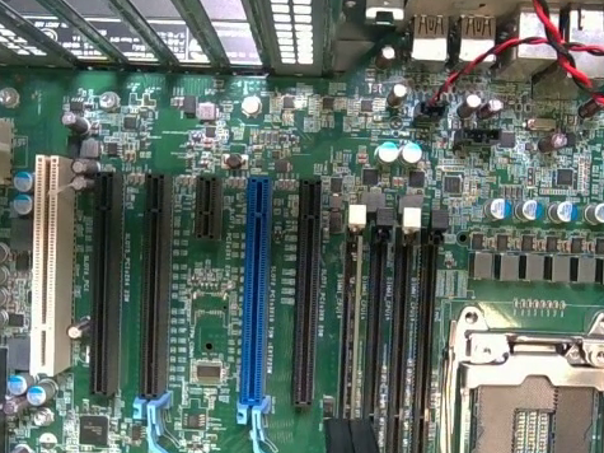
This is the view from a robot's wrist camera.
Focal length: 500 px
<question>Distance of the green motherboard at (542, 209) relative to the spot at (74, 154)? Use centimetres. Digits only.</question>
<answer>19.4</answer>
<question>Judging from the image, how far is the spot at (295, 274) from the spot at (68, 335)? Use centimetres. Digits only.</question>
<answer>9.5</answer>
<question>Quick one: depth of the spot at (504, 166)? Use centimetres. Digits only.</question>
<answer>20.5</answer>
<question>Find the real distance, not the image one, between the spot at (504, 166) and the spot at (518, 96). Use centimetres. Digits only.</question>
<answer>2.9</answer>
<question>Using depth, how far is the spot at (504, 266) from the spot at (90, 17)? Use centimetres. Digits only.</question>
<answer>19.8</answer>
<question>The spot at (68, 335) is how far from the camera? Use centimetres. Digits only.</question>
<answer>20.0</answer>
